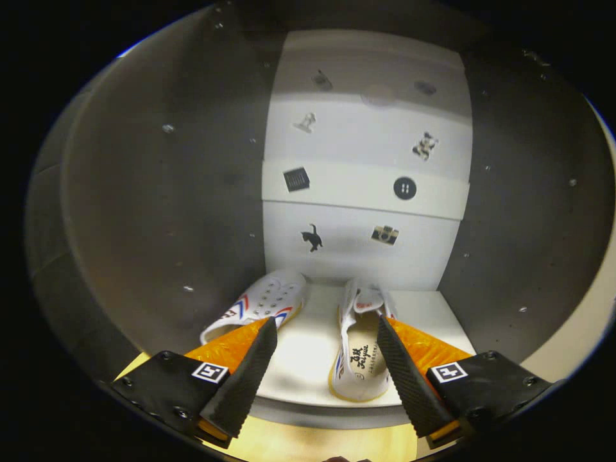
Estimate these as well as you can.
Q: Figure out whether the open shoe cabinet near (172,212) or the spot at pixel (282,117) is nearer the camera. Reply in plain English.
A: Comparing the spot at pixel (282,117) and the open shoe cabinet near (172,212), the smaller distance from the camera belongs to the open shoe cabinet near (172,212).
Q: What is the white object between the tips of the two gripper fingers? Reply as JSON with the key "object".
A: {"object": "shoe"}
Q: between the spot at pixel (315,203) and the pale bottom shelf near (307,359) which is further from camera
Reply in plain English.
A: Of the two, the spot at pixel (315,203) and the pale bottom shelf near (307,359), the farther is the spot at pixel (315,203).
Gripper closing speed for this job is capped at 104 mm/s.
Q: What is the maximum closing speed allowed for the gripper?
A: 104 mm/s
Q: Straight-line distance, the white back panel near (366,192) to the pale bottom shelf near (307,359)? Report lengths in centimetres. Reply in plain English.
A: Taking depth into account, the white back panel near (366,192) and the pale bottom shelf near (307,359) are 27.8 cm apart.
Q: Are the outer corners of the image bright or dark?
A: Mostly dark
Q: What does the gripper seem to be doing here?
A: It seems to be placing or picking up footwear in a small compartment.
Q: The white back panel near (366,192) — depth? Report lengths in centimetres. Reply in plain English.
A: From the viewpoint of this photo, the white back panel near (366,192) is 31.1 cm away.
